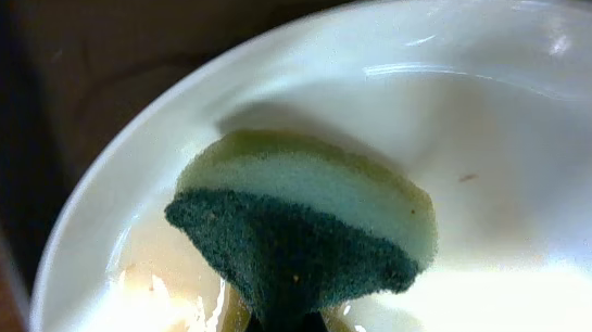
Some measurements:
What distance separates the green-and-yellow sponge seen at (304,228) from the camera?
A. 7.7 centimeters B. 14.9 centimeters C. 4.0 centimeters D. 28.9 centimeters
A. 7.7 centimeters
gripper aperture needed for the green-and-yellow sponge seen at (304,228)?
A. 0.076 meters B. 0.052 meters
B. 0.052 meters
